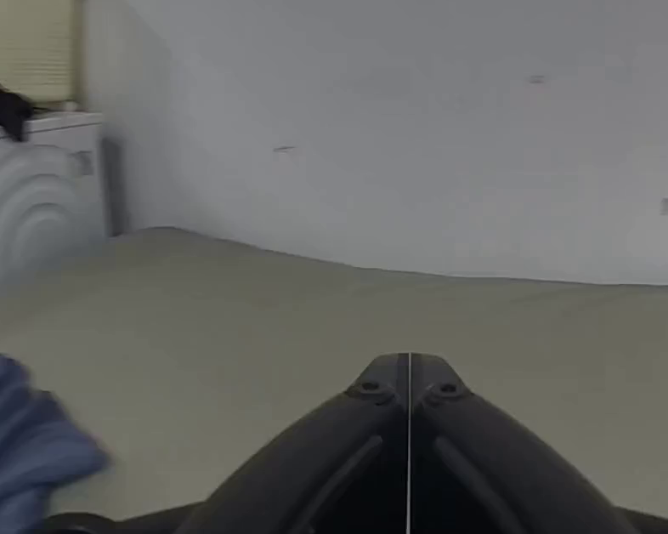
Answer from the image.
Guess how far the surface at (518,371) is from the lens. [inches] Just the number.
28.0
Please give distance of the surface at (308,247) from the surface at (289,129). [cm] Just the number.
31.9
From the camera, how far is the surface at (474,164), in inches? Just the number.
42.5
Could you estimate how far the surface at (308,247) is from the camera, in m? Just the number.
1.324
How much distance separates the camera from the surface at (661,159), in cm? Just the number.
90.9
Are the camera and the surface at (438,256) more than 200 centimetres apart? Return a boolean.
False
